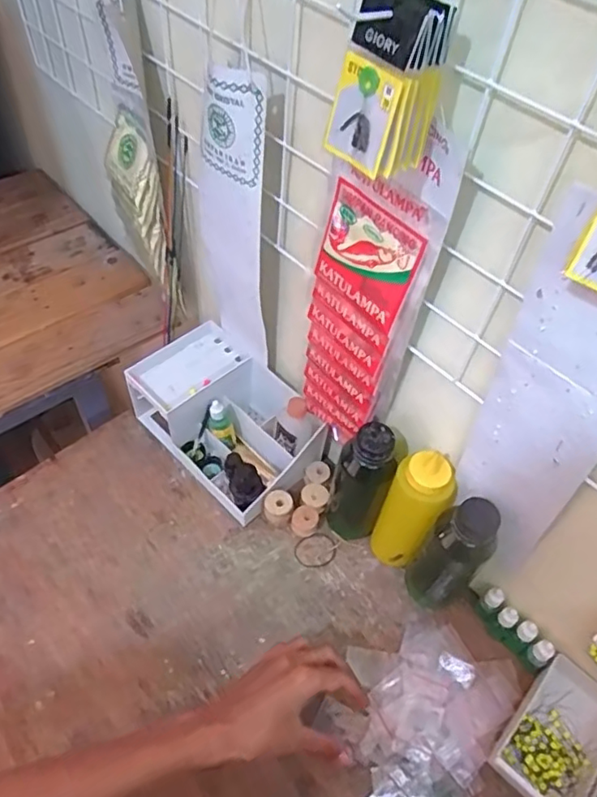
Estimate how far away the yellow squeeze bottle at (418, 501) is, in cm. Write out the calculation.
Opposite edges: (439, 451), (393, 567)
Actual size ≈ 13.7 cm
Apparent size = sqrt((439 - 393)^2 + (567 - 451)^2) = 125 px
Focal length ≈ 580 px
Depth = focal length * actual size / apparent size = 580 * 13.7 / 125 = 63.6 cm
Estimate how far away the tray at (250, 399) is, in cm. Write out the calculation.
Opposite edges: (159, 349), (294, 486)
Actual size ≈ 25.1 cm
Apparent size = sqrt((294 - 159)^2 + (486 - 349)^2) = 192 px
Depth = focal length * actual size / apparent size = 580 * 25.1 / 192 = 75.8 cm
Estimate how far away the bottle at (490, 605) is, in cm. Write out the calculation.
Opposite edges: (502, 590), (479, 614)
Actual size ≈ 3.8 cm
Apparent size = sqrt((502 - 479)^2 + (614 - 590)^2) = 33 px
Depth = focal length * actual size / apparent size = 580 * 3.8 / 33 = 66.8 cm
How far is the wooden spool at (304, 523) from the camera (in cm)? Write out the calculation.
Opposite edges: (304, 505), (304, 537)
Actual size ≈ 4.0 cm
Apparent size = 537 - 505 = 32 px
Depth = focal length * actual size / apparent size = 580 * 4.0 / 32 = 72.5 cm
